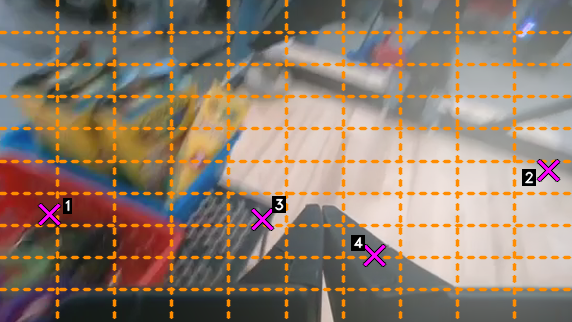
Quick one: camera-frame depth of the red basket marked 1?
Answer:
Around 259 mm
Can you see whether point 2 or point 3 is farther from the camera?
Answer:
Point 2
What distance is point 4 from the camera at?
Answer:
Around 70 mm
